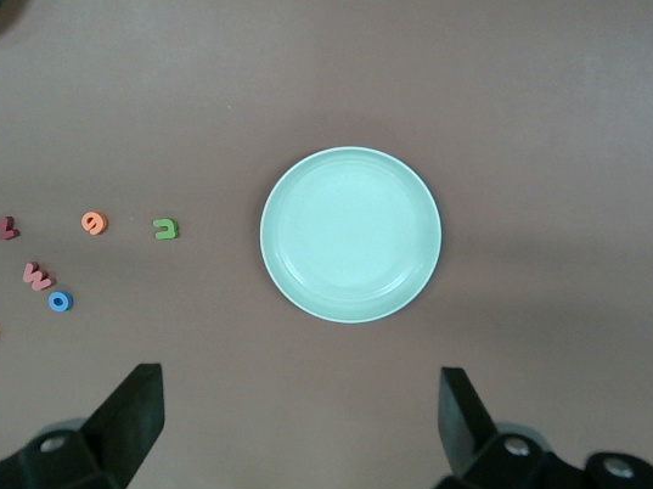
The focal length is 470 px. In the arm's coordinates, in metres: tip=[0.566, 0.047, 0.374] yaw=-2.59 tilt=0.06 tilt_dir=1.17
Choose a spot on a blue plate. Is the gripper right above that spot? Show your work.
Blue plate: at (350, 225)
Where the gripper would land: (340, 209)
Offset right in the picture ≈ 0.012 m
Offset up in the picture ≈ -0.019 m
Picture right, in the arm's axes = (cos(yaw), sin(yaw)) = (cos(-2.59), sin(-2.59)) = (-0.852, -0.524)
Picture up, in the arm's axes = (-sin(yaw), cos(yaw)) = (0.524, -0.852)
Move = offset right × picture right + offset up × picture up = 0.012 × (-0.852, -0.524) + (-0.019) × (0.524, -0.852) = (-0.020, 0.010) m
Goal = tip + move = (0.566, 0.047) + (-0.020, 0.010) = (0.546, 0.057) m
Distance to move = √((-0.020)² + 0.010²) = 0.022 m
Lined up (within 0.02 m)? 0.022 ≥ 0.02, so no
